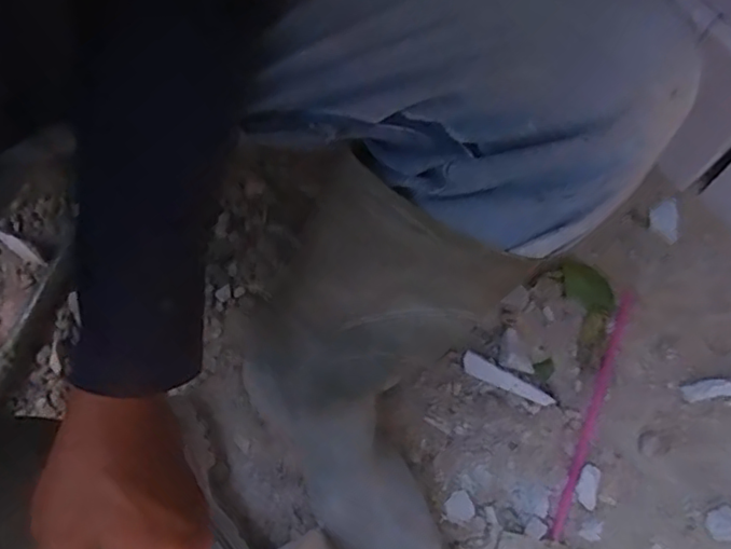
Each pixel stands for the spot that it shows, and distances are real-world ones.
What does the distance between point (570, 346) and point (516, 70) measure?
40.6 centimetres

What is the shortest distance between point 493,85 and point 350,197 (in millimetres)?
137

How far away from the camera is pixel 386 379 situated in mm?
532

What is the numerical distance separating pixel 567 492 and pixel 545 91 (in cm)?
42.5

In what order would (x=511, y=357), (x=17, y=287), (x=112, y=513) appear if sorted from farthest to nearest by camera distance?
(x=17, y=287) > (x=511, y=357) > (x=112, y=513)

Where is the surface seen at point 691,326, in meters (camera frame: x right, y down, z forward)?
(0.323, 0.051, 0.662)

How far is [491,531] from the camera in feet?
2.00

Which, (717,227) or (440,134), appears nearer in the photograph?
(440,134)

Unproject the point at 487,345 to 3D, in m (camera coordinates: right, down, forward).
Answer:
(0.123, 0.072, 0.666)

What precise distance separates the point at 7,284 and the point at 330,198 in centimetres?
45.5

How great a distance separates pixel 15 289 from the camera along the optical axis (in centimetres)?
70.9

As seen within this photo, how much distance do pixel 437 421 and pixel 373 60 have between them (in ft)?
1.32

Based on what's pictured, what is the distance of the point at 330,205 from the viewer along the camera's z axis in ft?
1.50

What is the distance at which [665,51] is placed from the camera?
0.31 metres

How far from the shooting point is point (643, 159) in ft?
1.09

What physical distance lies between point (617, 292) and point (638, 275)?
1.07 inches

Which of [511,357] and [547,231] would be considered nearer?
[547,231]

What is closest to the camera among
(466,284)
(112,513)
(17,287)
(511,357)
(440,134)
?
(112,513)

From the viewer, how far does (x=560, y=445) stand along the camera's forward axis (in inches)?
24.86

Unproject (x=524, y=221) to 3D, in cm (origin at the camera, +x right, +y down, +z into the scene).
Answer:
(9.1, -3.0, 37.8)

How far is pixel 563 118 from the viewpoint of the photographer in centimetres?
31.7

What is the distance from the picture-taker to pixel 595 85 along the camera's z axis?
0.998ft
